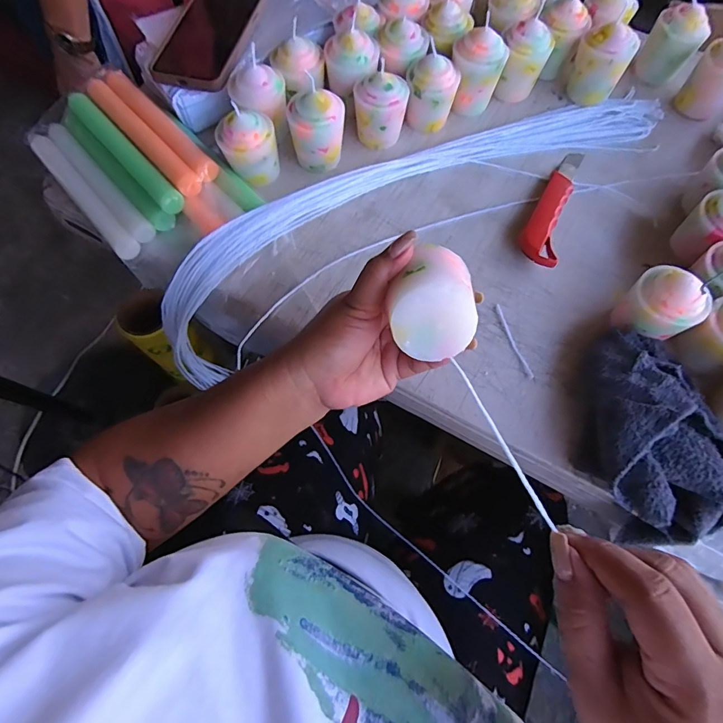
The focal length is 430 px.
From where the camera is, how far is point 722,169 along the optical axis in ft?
1.348

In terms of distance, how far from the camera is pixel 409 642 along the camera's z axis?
0.243m

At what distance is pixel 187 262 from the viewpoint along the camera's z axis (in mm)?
414

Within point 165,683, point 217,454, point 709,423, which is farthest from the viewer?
point 709,423

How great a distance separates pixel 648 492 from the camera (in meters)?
0.319

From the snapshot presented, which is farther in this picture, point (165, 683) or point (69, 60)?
point (69, 60)

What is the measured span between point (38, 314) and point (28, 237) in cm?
23.8

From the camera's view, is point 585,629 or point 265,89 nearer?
point 585,629

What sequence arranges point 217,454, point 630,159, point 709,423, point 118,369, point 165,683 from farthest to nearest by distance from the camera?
1. point 118,369
2. point 630,159
3. point 709,423
4. point 217,454
5. point 165,683

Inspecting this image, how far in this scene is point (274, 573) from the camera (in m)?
0.234

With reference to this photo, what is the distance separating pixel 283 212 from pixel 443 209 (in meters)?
0.171

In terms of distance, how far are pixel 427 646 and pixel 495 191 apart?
425mm

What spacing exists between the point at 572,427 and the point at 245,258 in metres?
0.338

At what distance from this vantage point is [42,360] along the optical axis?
1227 millimetres

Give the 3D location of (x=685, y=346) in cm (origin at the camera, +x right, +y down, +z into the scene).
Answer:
(28.6, -1.3, 37.6)

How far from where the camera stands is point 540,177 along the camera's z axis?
468mm

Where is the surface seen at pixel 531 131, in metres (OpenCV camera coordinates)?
(0.195, -0.265, 0.490)

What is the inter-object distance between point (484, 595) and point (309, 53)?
0.591 meters

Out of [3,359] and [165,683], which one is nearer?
[165,683]

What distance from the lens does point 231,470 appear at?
306 millimetres

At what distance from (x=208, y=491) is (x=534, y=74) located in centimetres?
54.3

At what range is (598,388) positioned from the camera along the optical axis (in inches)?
13.73

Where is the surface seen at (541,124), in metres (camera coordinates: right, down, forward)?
(0.209, -0.275, 0.494)
